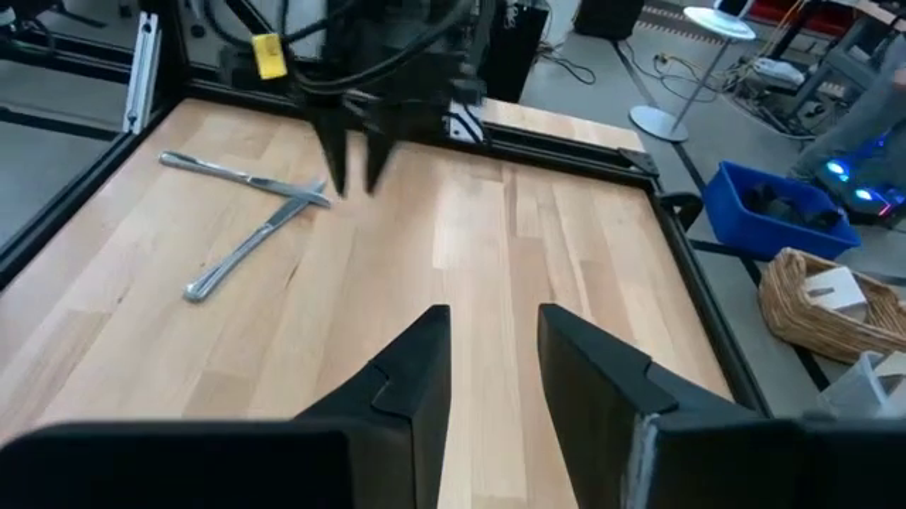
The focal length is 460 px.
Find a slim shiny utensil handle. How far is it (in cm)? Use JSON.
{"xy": [200, 289], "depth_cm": 43.7}
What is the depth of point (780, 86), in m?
3.555
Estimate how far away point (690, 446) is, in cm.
5.1
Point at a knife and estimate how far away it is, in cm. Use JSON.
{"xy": [174, 160], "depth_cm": 55.2}
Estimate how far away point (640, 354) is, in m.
0.078
